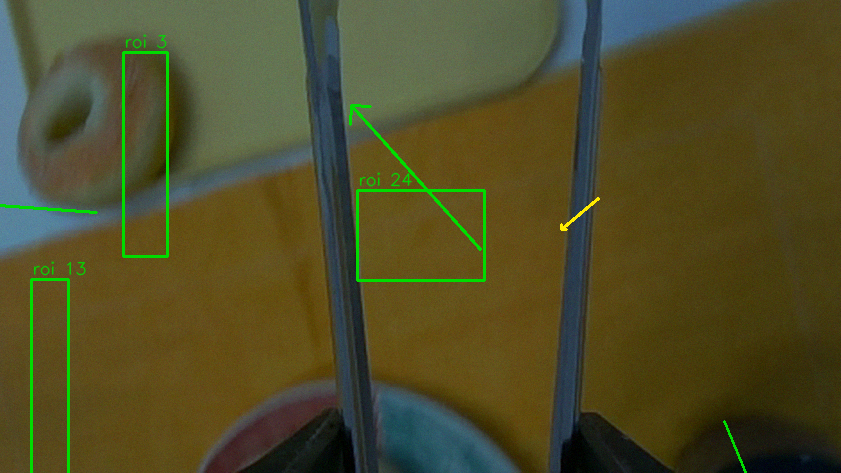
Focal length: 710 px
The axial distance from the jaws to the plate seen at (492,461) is 9.8cm.
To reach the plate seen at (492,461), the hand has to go right.
